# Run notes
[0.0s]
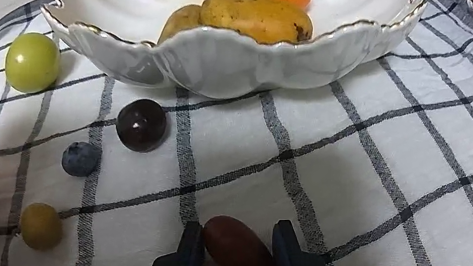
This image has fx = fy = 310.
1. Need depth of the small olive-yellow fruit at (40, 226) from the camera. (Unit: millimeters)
121 mm
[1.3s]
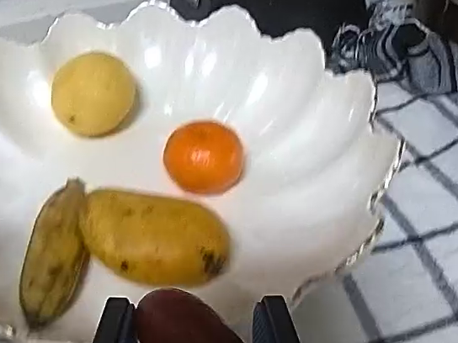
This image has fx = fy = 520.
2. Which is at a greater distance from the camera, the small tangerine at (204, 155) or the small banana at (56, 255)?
the small tangerine
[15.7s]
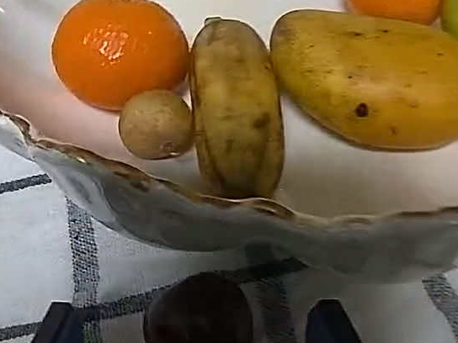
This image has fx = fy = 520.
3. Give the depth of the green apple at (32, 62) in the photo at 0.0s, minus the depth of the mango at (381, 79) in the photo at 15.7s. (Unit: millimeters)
37 mm
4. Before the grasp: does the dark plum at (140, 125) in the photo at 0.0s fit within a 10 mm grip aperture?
no
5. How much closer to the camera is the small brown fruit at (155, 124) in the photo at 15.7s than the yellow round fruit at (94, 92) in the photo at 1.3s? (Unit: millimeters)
168 mm
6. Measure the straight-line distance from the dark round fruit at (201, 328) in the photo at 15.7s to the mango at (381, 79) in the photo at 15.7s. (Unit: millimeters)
89 mm
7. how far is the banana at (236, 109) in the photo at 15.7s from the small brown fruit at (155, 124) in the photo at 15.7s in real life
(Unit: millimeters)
25 mm
